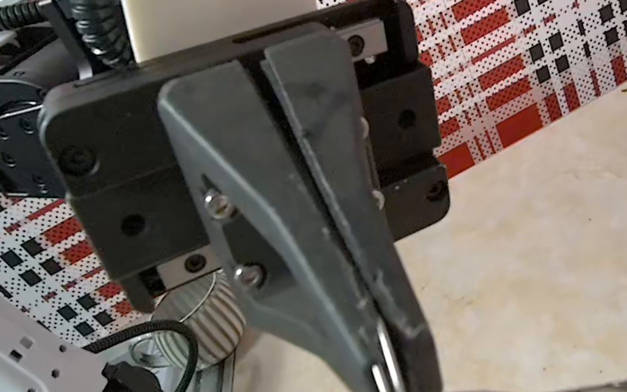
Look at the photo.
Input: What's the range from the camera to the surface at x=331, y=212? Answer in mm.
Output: 107 millimetres
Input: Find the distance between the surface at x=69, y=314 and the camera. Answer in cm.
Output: 83.6 centimetres
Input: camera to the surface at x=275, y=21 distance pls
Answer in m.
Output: 0.147 metres
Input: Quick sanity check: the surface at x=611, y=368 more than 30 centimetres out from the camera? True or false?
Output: True
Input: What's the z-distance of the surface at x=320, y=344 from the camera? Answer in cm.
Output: 12.0 centimetres
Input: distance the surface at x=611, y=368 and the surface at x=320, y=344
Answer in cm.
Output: 38.0 centimetres
